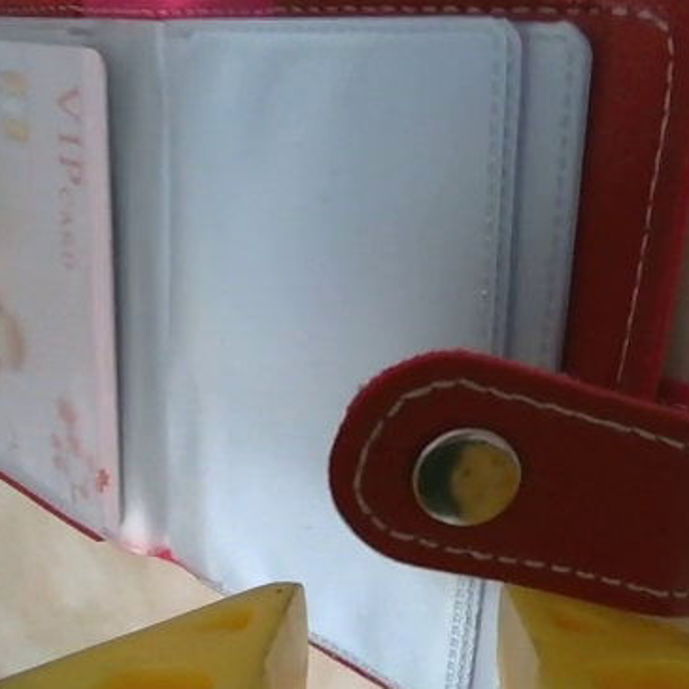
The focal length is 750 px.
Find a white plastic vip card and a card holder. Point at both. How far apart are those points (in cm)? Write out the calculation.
White plastic vip card: at (23, 108), depth ≈ 12.8 cm
Card holder: at (521, 268), depth ≈ 8.5 cm
Offset in the image plane ≈ 8.6 cm
Depth offset = 12.8 − 8.5 = 4.3 cm
Straight-line distance = √(offset in the image plane² + depth offset²) = √(8.6² + 4.3²) = 9.6 cm
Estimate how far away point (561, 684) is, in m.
0.066
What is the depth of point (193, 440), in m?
0.126
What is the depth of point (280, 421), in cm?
11.2
